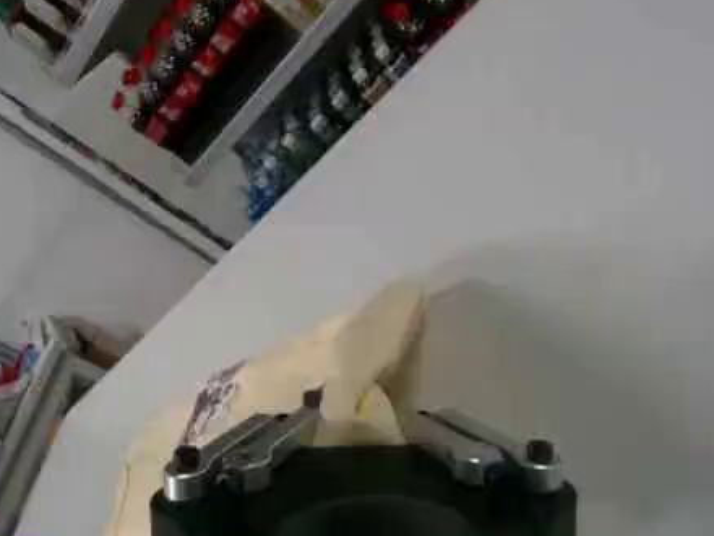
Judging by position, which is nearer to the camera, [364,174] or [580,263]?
[580,263]

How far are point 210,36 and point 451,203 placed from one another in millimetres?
1042

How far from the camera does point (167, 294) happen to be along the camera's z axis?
8.032 feet

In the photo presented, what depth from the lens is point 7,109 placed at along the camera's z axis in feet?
6.097

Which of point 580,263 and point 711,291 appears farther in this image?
point 580,263

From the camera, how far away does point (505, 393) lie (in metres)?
0.201

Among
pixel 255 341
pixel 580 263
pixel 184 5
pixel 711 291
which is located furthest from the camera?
pixel 184 5

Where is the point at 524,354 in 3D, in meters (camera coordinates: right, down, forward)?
(0.063, 0.033, 0.204)

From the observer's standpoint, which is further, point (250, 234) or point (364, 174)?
point (250, 234)

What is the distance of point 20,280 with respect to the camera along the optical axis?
2385 mm

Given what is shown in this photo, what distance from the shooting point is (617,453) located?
16.0 cm

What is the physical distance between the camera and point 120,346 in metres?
2.675

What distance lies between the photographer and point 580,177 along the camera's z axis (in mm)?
231

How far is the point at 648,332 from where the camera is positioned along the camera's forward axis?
0.173 metres

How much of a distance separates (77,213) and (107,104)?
1043 mm

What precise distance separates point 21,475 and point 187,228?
133.0 centimetres

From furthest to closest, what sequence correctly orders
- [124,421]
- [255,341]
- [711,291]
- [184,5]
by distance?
[184,5]
[124,421]
[255,341]
[711,291]

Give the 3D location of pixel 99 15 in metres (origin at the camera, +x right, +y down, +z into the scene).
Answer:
(-0.538, -0.526, 1.108)

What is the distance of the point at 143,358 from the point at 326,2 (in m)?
0.841

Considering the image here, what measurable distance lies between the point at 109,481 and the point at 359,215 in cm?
32.3

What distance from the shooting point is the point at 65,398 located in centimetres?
123.8

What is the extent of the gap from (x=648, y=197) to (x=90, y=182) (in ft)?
7.142

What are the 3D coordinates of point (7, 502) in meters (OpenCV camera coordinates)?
(-0.656, 0.439, 0.954)
